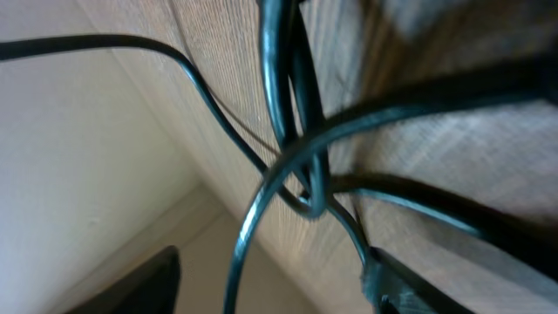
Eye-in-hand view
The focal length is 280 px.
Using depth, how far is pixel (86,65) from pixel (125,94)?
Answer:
8.0 cm
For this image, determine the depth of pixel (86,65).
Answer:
39.8 cm
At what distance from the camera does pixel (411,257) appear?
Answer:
11.3 cm
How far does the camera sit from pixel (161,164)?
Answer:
66.2 cm
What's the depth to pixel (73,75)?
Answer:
39.3 cm
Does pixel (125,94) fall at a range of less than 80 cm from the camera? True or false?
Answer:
true
